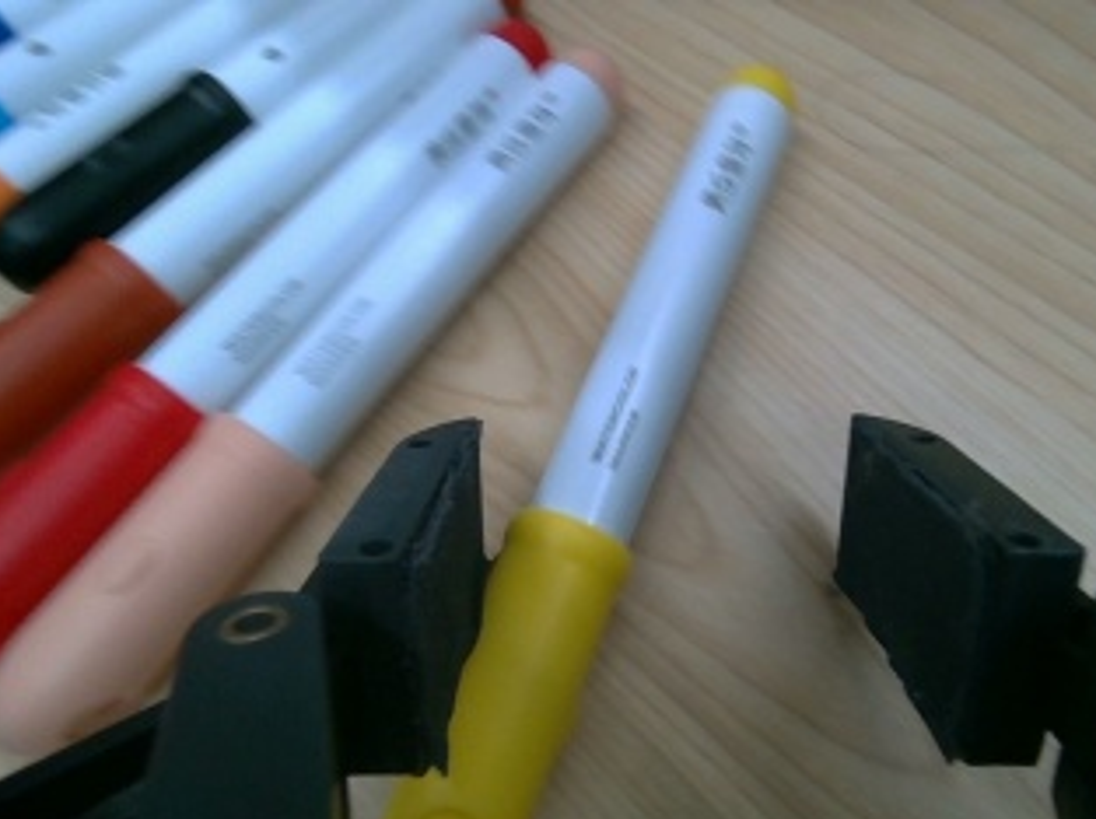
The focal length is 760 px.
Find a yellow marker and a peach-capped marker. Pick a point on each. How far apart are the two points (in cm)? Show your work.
Yellow marker: at (562, 561), depth: about 9.8 cm
Peach-capped marker: at (89, 656), depth: about 9.3 cm
Difference in the image plane: about 5.9 cm
Depth difference = 9.8 - 9.3 = 0.5 cm
Straight-line distance = sqrt(difference in the image plane^2 + depth difference^2) = sqrt(5.9^2 + 0.5^2) = 5.9 cm
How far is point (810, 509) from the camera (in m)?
0.113
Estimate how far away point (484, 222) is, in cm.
12.1
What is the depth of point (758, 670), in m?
0.104
